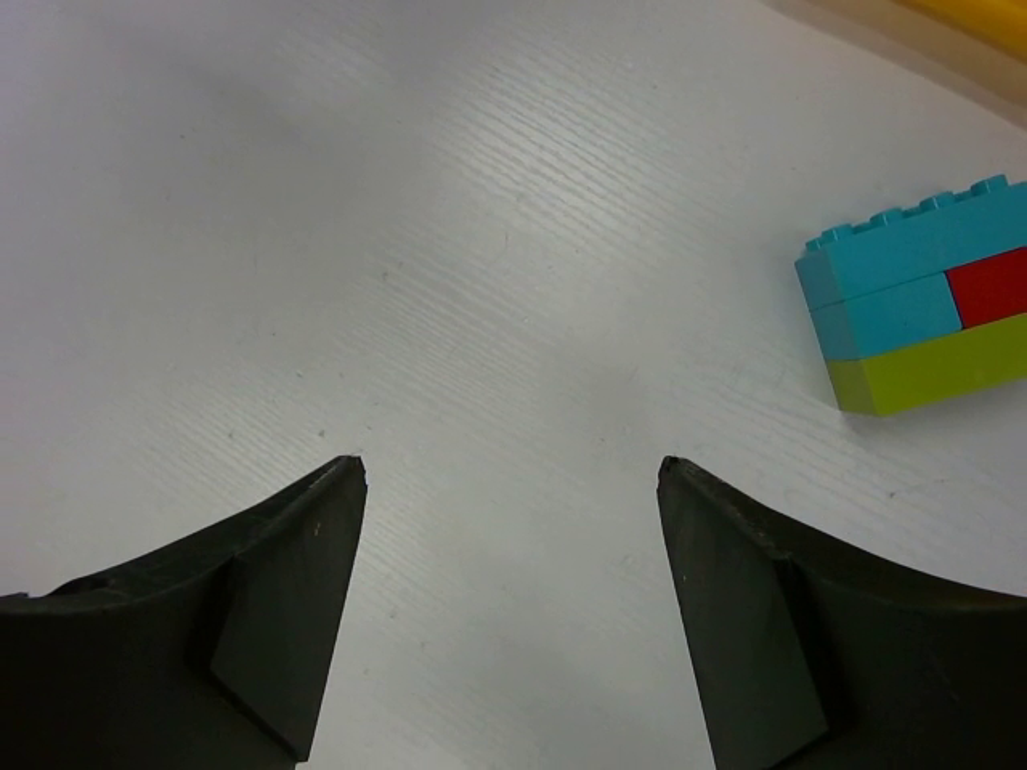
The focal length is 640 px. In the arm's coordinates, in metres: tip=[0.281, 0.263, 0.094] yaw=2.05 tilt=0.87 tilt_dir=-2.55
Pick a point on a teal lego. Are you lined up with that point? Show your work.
Teal lego: pixel (936, 236)
Where the gripper would land if it went straight down: (543, 438)
Offset right in the image: about 0.124 m
Offset up in the image: about 0.065 m
Image right, in the arm's axes = (cos(yaw), sin(yaw)) = (cos(2.05), sin(2.05)) = (-0.461, 0.887)
Image up, in the arm's axes = (-sin(yaw), cos(yaw)) = (-0.887, -0.461)
Move = offset right * image right + offset up * image up = 0.124 * (-0.461, 0.887) + 0.065 * (-0.887, -0.461) = (-0.115, 0.080) m
Goal = tip + move = (0.281, 0.263) + (-0.115, 0.080) = (0.166, 0.343) m
Length of the move = sqrt((-0.115)^2 + 0.080^2) = 0.140 m
Lined up (within 0.02 m)? 0.140 >= 0.02, so no
